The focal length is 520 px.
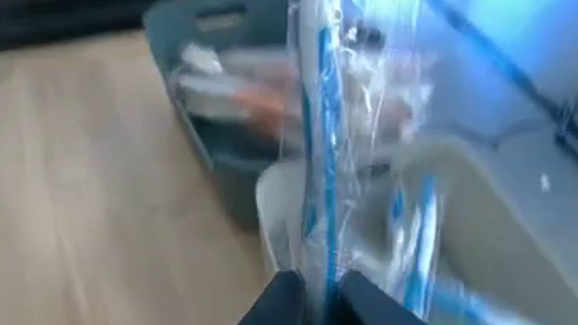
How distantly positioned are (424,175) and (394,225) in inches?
1.55

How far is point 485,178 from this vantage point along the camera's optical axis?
1.026 feet

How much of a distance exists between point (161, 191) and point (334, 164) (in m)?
0.31

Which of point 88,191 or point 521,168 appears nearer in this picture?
point 88,191

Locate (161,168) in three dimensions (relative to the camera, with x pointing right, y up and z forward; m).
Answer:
(-0.101, -0.005, 0.405)

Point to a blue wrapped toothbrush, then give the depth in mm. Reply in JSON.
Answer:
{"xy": [315, 105], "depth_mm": 103}

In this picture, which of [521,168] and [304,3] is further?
[521,168]

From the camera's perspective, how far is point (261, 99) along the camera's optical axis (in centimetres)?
38.0

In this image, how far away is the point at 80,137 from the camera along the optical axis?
1.385 feet

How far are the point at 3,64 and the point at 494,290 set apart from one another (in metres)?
0.47

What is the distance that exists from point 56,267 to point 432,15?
90.11 inches

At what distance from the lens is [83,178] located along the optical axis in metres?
0.39

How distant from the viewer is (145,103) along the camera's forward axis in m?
0.46

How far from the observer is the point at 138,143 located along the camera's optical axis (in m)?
0.42

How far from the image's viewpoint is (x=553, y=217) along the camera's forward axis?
1548 millimetres

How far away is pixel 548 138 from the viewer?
1.80 metres

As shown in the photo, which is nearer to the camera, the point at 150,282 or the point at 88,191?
the point at 150,282

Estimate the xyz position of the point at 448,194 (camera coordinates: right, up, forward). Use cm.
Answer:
(10.0, -2.0, 32.6)
